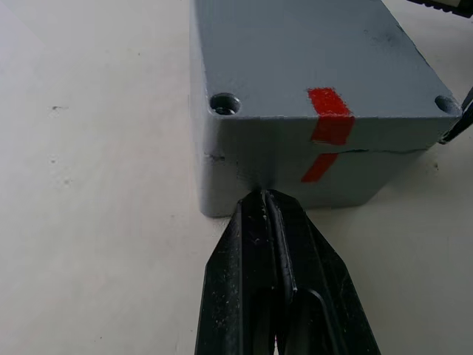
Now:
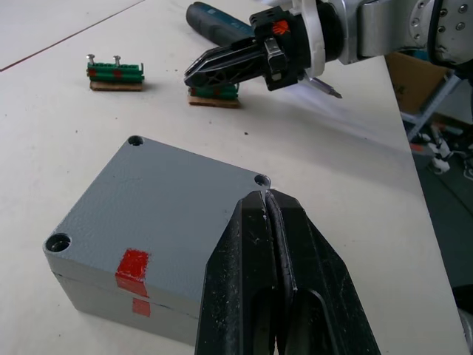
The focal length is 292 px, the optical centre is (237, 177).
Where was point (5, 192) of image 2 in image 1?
[74, 74]
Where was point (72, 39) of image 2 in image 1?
out of view
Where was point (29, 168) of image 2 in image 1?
[93, 51]
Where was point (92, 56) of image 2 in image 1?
out of view
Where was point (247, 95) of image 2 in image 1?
out of view
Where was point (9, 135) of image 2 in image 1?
[62, 18]
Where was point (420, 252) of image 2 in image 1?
out of view
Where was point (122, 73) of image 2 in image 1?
out of view
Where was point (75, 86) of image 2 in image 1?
out of view
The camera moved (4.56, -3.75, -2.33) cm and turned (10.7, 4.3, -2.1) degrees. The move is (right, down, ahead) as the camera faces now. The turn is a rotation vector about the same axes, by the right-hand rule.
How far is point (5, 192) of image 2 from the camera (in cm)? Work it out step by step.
Match in image 1: (74, 74)
Lens distortion: small
With the camera's turn undone = (74, 74) rotated by (-10.7, -4.3, 2.1) degrees = (56, 123)
Disparity in y = 123 - 192 = -69 px
Pixels from centre = 123 - 177 = -54 px
Depth = (focal length * move down - pixels from centre * move ahead) / disparity = (292 * (-3.75) - (-54) * (-2.33)) / (-69) = (-1095 - 125.82) / (-69) = -1220.82 / (-69) = 17.7 cm
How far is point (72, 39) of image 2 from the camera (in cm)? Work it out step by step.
Match in image 1: out of view, so can't triangulate
Estimated depth ≈ 30.7 cm
